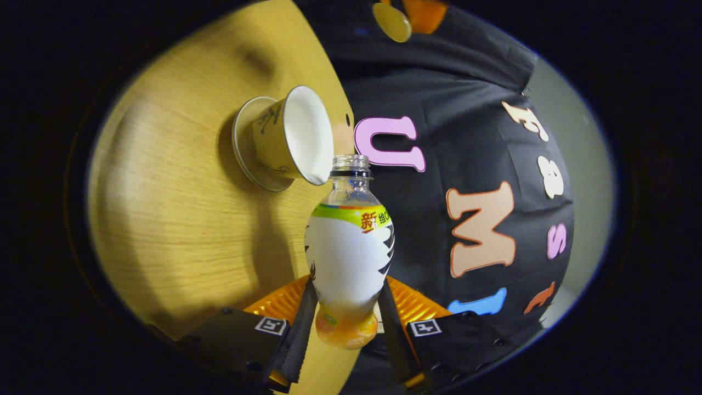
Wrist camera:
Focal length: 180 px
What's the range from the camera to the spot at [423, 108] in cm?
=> Approximately 59.4 centimetres
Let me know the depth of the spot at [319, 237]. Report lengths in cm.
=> Approximately 9.9 centimetres
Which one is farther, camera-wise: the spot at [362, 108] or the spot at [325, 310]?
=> The spot at [362, 108]
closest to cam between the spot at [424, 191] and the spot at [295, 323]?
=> The spot at [295, 323]
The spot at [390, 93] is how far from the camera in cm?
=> Approximately 60.7 centimetres
